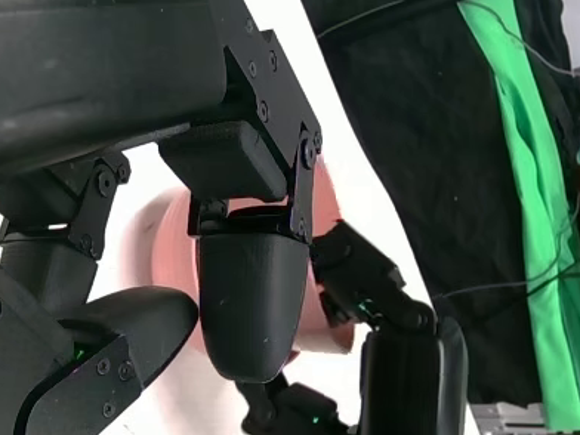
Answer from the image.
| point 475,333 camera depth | 103 centimeters |
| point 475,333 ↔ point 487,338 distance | 2 centimeters |
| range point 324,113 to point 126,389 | 47 centimeters |
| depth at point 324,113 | 55 centimeters |
